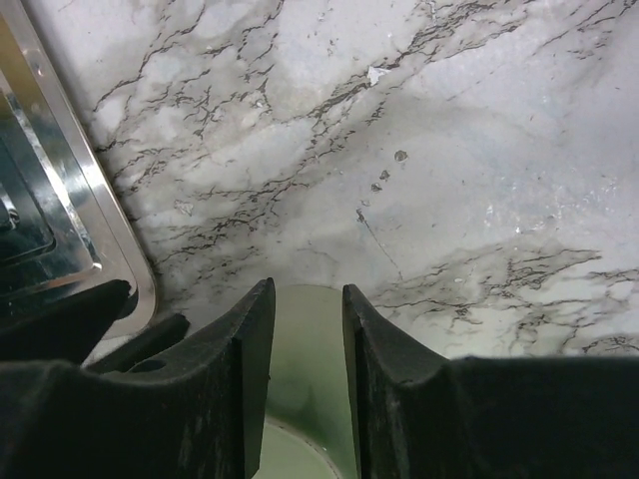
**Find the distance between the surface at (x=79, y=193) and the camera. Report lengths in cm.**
22.9 centimeters.

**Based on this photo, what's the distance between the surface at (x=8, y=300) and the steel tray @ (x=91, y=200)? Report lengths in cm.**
12.0 centimeters.

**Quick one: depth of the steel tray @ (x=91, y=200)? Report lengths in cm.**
22.9 centimeters.

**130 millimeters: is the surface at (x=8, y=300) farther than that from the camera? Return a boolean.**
True

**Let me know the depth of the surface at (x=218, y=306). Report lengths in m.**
0.237 meters.

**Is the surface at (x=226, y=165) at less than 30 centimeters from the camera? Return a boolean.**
True

